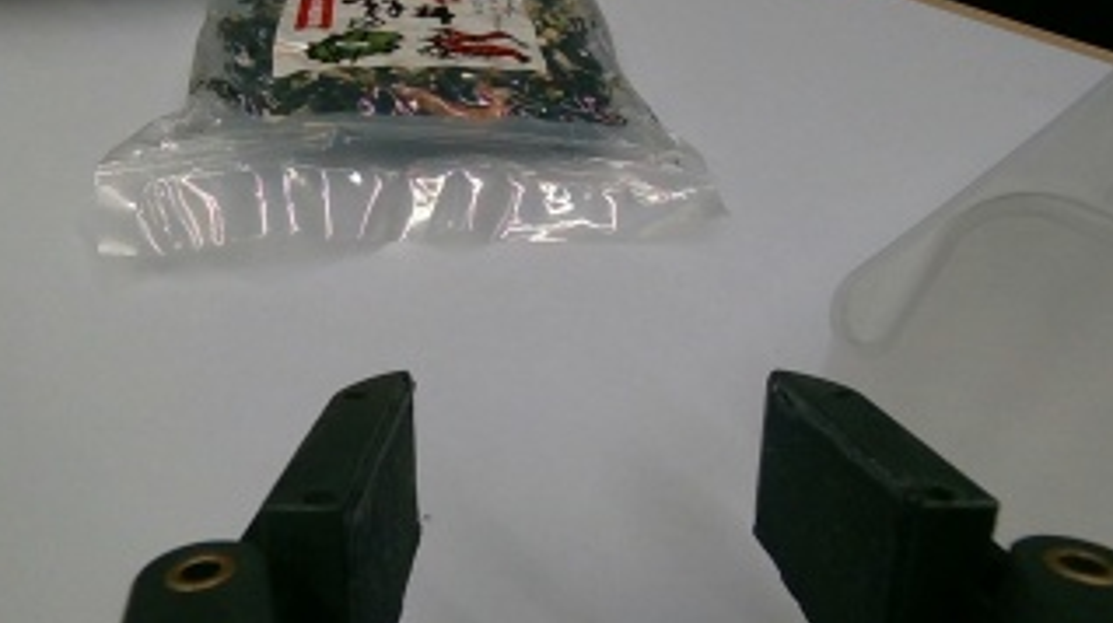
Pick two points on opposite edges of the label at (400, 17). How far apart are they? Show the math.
Real size ~ 9.6 cm
Endpoints: (280, 19), (525, 16)
Size in the image = sqrt((525 - 280)**2 + (19 - 16)**2) = 245 px
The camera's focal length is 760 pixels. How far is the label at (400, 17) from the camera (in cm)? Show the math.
Distance from the camera = focal length * real size / size in the image = 760 * 9.6 / 245 = 29.8 cm
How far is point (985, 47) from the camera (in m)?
0.351
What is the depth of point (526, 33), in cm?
29.8
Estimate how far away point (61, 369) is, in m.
0.195
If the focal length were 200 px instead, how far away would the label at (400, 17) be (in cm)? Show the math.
Distance from the camera = focal length * real size / size in the image = 200 * 9.6 / 245 = 7.8 cm
